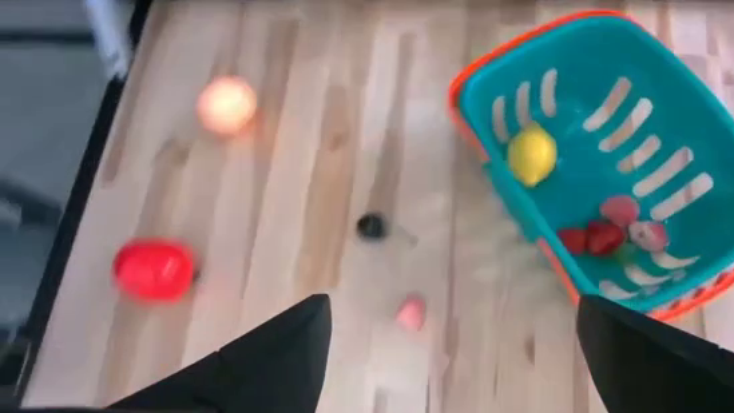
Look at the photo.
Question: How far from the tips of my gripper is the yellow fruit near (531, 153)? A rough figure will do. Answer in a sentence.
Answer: The gap between the jaw tips and the yellow fruit near (531, 153) is about 29 centimeters.

